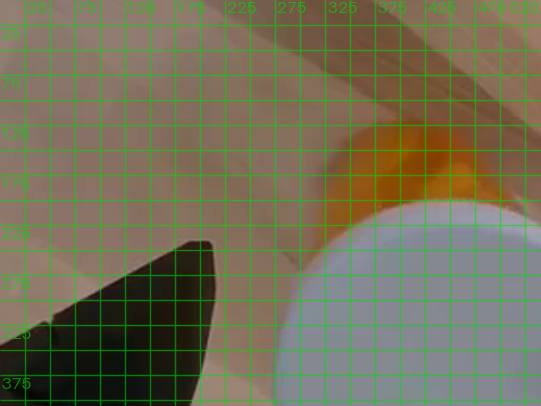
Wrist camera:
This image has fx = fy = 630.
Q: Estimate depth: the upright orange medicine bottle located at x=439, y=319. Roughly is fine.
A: 8 centimeters.
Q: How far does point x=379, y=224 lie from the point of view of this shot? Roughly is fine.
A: 8 centimeters.
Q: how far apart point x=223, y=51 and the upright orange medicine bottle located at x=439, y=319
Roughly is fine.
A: 8 centimeters.
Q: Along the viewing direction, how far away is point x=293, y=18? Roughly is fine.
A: 13 centimeters.
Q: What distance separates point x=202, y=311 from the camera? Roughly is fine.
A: 10 centimeters.
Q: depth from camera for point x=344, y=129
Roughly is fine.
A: 14 centimeters.
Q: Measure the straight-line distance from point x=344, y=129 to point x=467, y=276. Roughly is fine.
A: 7 centimeters.
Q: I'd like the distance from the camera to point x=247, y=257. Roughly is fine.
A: 15 centimeters.
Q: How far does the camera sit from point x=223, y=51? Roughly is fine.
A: 14 centimeters.
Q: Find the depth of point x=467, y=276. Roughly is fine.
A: 8 centimeters.
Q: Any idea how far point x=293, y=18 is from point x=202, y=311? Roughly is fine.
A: 7 centimeters.
